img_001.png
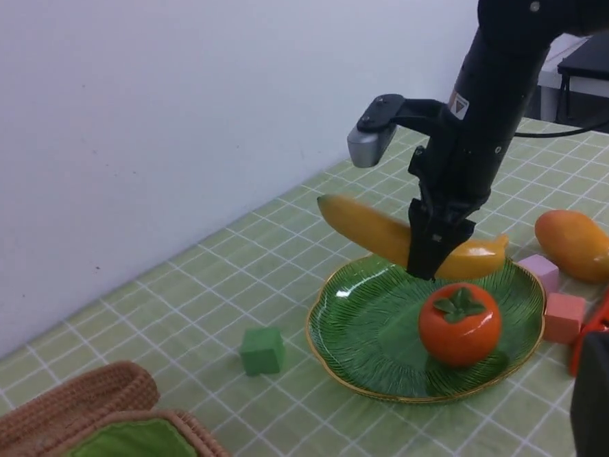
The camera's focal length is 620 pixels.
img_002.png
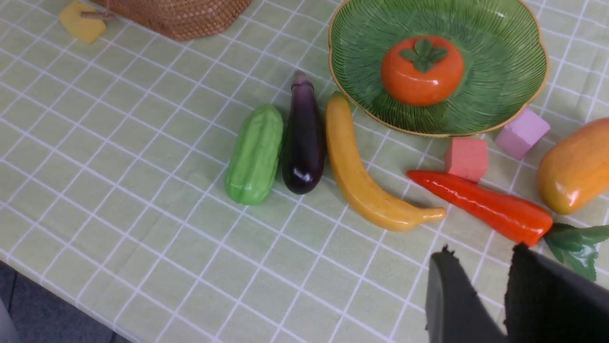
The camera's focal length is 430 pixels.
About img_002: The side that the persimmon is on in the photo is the right.
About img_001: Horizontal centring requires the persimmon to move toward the left.
